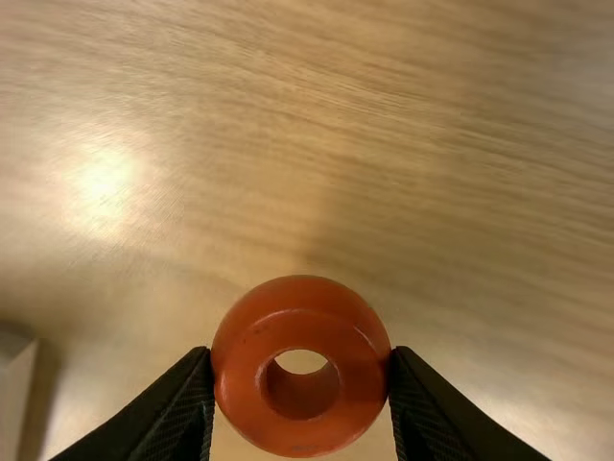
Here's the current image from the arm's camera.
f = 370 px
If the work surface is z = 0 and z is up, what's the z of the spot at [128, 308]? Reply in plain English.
It's 0 millimeters up.

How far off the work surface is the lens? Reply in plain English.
The camera is at 129 millimeters.

